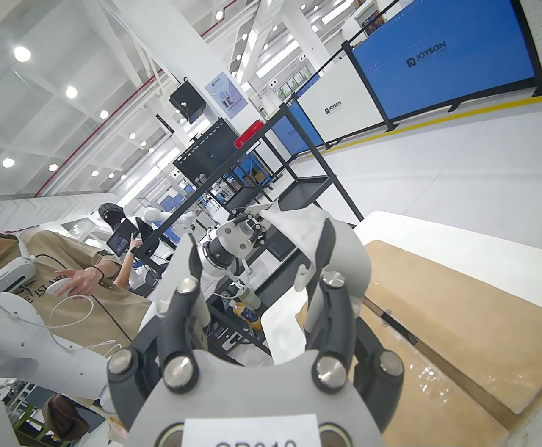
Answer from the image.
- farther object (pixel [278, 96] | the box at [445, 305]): Pixel [278, 96]
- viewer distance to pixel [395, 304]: 28.5 cm
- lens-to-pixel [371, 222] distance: 71.6 cm
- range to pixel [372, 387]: 6.2 cm
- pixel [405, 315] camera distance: 26.5 cm
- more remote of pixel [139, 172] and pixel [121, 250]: Pixel [139, 172]
